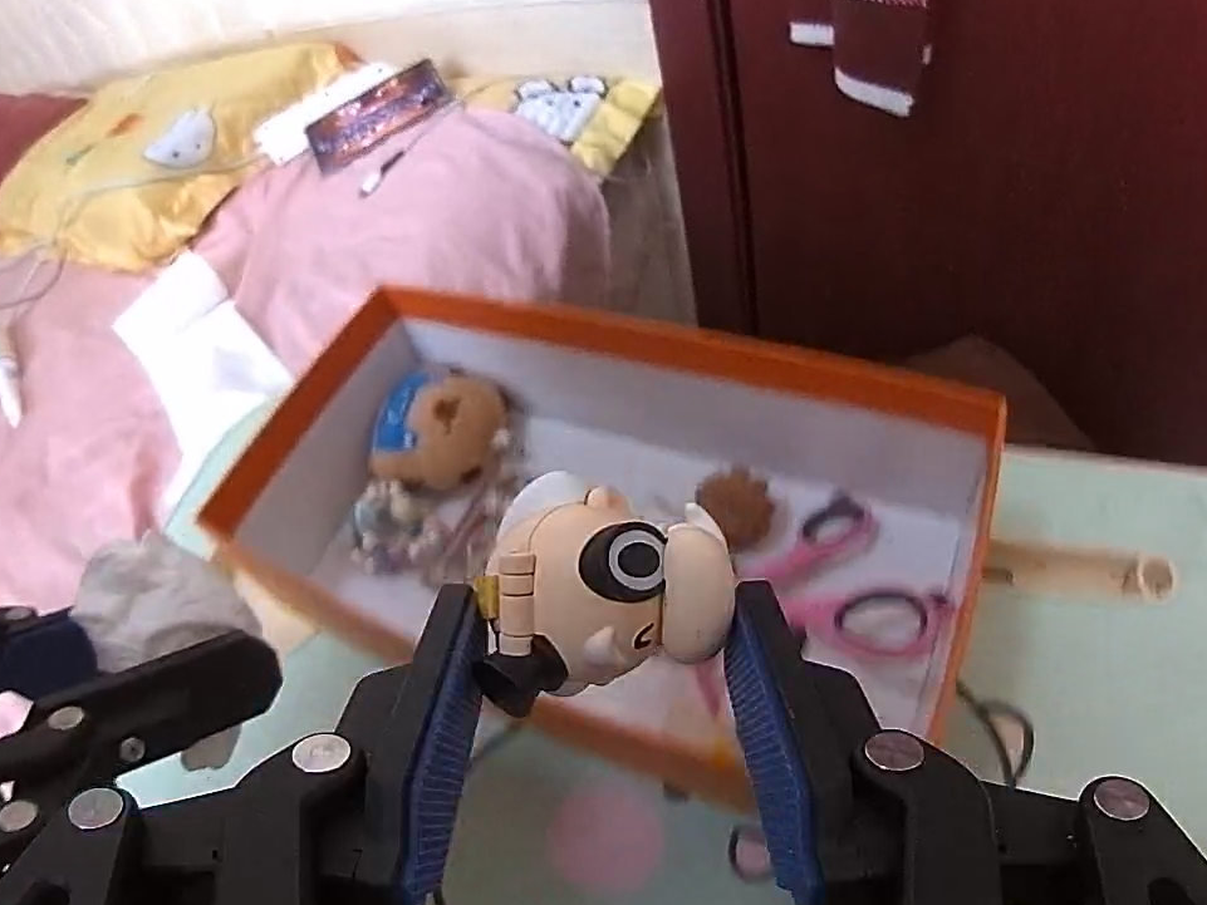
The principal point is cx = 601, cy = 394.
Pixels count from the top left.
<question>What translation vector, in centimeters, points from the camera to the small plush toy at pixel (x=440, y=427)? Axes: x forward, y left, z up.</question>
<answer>(29.4, 6.2, -0.8)</answer>
